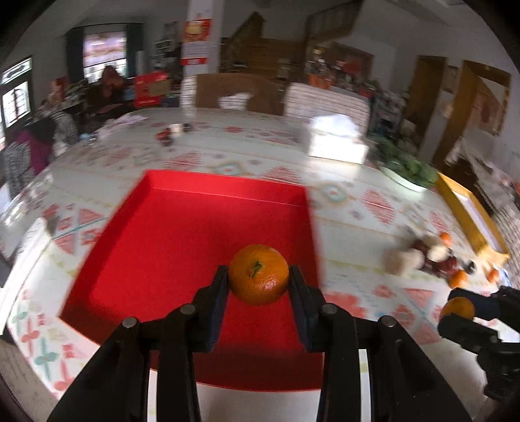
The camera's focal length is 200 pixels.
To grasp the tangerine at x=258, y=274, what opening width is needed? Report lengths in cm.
3.5 centimeters.

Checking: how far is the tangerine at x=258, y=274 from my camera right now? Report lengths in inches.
4.1 inches.

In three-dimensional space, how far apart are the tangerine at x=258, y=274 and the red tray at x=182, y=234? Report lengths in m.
0.146 meters.

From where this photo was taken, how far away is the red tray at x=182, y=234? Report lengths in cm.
22.1 centimeters.

